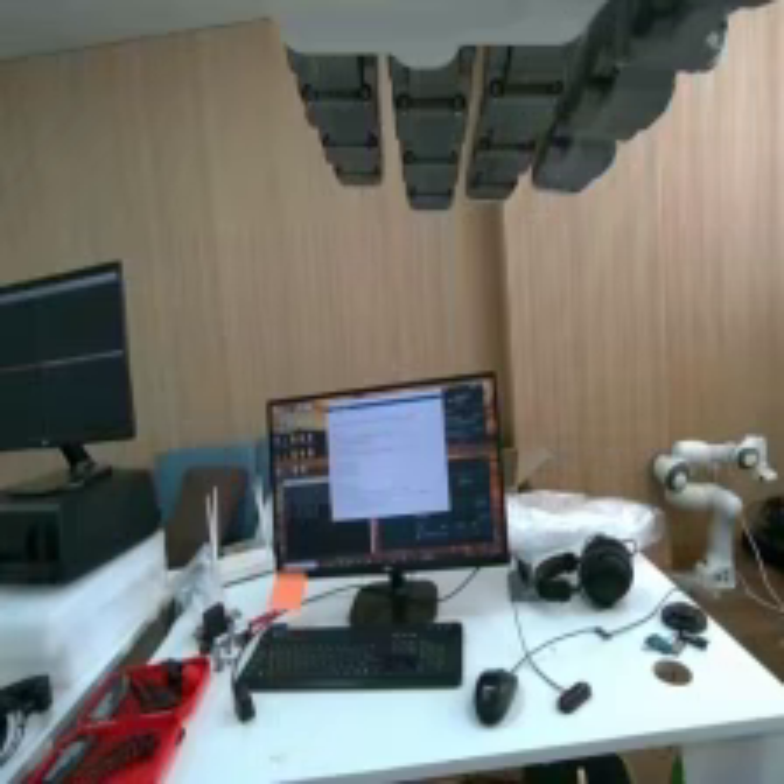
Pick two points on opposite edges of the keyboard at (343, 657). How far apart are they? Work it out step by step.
Physical size ≈ 43.1 cm
Edge pixels: (249, 659), (459, 655)
Size in pixels = sqrt((459 - 249)^2 + (659 - 655)^2) = 210 px
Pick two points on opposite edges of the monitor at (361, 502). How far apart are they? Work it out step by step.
Physical size ≈ 52.8 cm
Edge pixels: (276, 508), (503, 493)
Size in pixels = sqrt((503 - 276)^2 + (508 - 493)^2) = 227 px
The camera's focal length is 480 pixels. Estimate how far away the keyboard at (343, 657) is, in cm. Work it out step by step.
Depth = focal length * physical size / size in pixels = 480 * 43.1 / 210 = 98.5 cm
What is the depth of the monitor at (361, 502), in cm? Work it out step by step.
Depth = focal length * physical size / size in pixels = 480 * 52.8 / 227 = 111.6 cm
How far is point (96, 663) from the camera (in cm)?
106.8
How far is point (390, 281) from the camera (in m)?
2.74
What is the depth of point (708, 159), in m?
2.59
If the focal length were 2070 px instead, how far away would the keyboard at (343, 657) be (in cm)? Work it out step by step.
Depth = focal length * physical size / size in pixels = 2070 * 43.1 / 210 = 424.8 cm
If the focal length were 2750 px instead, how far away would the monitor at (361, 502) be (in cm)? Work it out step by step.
Depth = focal length * physical size / size in pixels = 2750 * 52.8 / 227 = 639.6 cm
